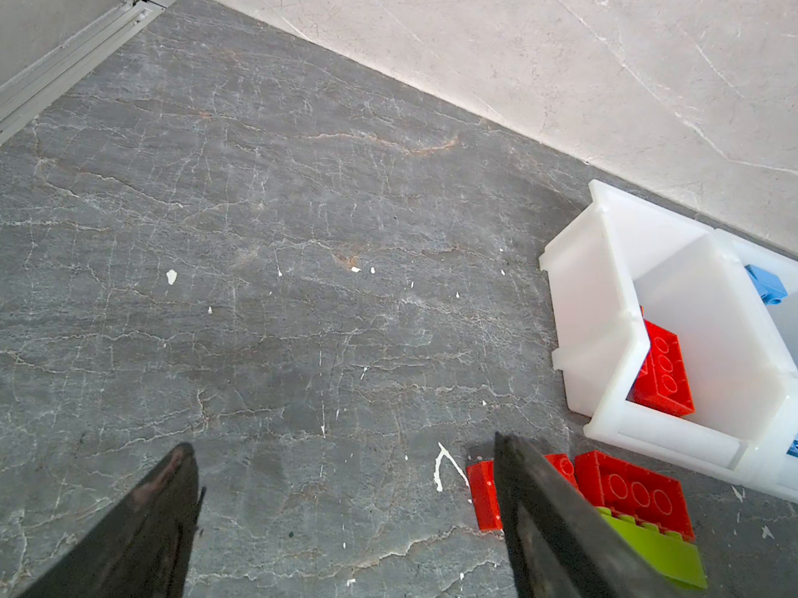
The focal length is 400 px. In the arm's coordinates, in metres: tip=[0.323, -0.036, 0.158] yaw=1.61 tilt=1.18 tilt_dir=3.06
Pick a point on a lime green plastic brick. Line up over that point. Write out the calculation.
Lime green plastic brick: pixel (670, 554)
Where the gripper would land: (268, 542)
Gap right in the picture ≈ 0.222 m
Gap up in the picture ≈ -0.005 m
Picture right, in the arm's axes = (cos(yaw), sin(yaw)) = (cos(1.61), sin(1.61)) = (-0.039, 0.999)
Picture up, in the arm's axes = (-sin(yaw), cos(yaw)) = (-0.999, -0.039)
Move = gap right · picture right + gap up · picture up = 0.222 · (-0.039, 0.999) + (-0.005) · (-0.999, -0.039) = (-0.004, 0.222) m
Goal = tip + move = (0.323, -0.036) + (-0.004, 0.222) = (0.319, 0.186) m
Distance to move = √((-0.004)² + 0.222²) = 0.222 m
Lined up to begin with (within 0.02 m)? 0.222 ≥ 0.02, so no
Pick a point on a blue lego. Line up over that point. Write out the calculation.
Blue lego: pixel (773, 288)
Where the gripper would land: (268, 542)
Gap right in the picture ≈ 0.401 m
Gap up in the picture ≈ 0.168 m
Picture right, in the arm's axes = (cos(yaw), sin(yaw)) = (cos(1.61), sin(1.61)) = (-0.039, 0.999)
Picture up, in the arm's axes = (-sin(yaw), cos(yaw)) = (-0.999, -0.039)
Move = gap right · picture right + gap up · picture up = 0.401 · (-0.039, 0.999) + 0.168 · (-0.999, -0.039) = (-0.183, 0.394) m
Goal = tip + move = (0.323, -0.036) + (-0.183, 0.394) = (0.140, 0.358) m
Distance to move = √((-0.183)² + 0.394²) = 0.434 m
Lined up to begin with (within 0.02 m)? 0.434 ≥ 0.02, so no
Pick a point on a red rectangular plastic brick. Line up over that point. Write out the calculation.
Red rectangular plastic brick: pixel (619, 485)
Where the gripper would land: (268, 542)
Gap right in the picture ≈ 0.214 m
Gap up in the picture ≈ 0.030 m
Picture right, in the arm's axes = (cos(yaw), sin(yaw)) = (cos(1.61), sin(1.61)) = (-0.039, 0.999)
Picture up, in the arm's axes = (-sin(yaw), cos(yaw)) = (-0.999, -0.039)
Move = gap right · picture right + gap up · picture up = 0.214 · (-0.039, 0.999) + 0.030 · (-0.999, -0.039) = (-0.038, 0.213) m
Goal = tip + move = (0.323, -0.036) + (-0.038, 0.213) = (0.285, 0.177) m
Distance to move = √((-0.038)² + 0.213²) = 0.216 m
Lined up to begin with (within 0.02 m)? 0.216 ≥ 0.02, so no
